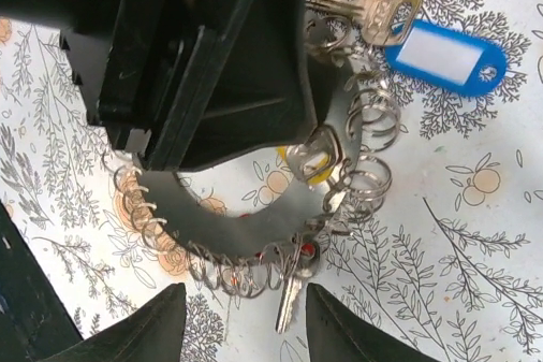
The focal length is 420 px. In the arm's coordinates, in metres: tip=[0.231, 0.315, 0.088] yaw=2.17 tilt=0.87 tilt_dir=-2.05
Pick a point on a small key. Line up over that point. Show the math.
Small key: at (308, 258)
Where the gripper would land: (317, 259)
Gap right in the picture: about -0.005 m
Gap up in the picture: about 0.000 m
Picture right, in the arm's axes = (cos(yaw), sin(yaw)) = (cos(2.17), sin(2.17)) = (-0.564, 0.826)
Picture up, in the arm's axes = (-sin(yaw), cos(yaw)) = (-0.826, -0.564)
Move = gap right * picture right + gap up * picture up = -0.005 * (-0.564, 0.826) + 0.000 * (-0.826, -0.564) = (0.003, -0.004) m
Goal = tip + move = (0.231, 0.315) + (0.003, -0.004) = (0.234, 0.311) m
Length of the move = sqrt(0.003^2 + (-0.004)^2) = 0.005 m
Lined up already (within 0.02 m)? 0.005 < 0.02, so yes
